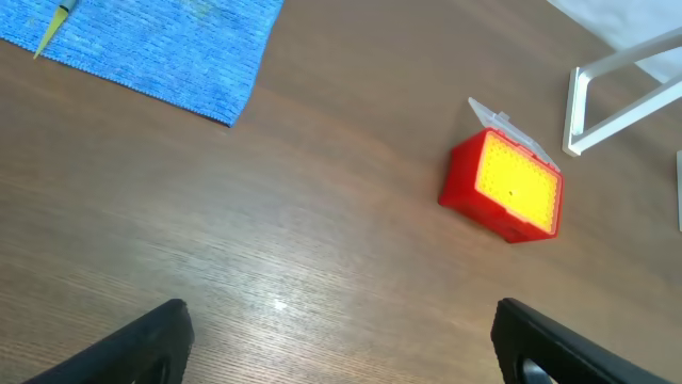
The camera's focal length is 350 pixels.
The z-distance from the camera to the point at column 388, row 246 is 36.5 cm.
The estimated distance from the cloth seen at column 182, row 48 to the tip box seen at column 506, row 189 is 36.3 cm.
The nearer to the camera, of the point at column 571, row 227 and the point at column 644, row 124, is the point at column 571, row 227.
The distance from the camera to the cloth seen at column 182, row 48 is 33.1 cm.
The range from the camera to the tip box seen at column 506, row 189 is 37.6 cm.
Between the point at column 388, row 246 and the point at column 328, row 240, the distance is 6.8 cm.
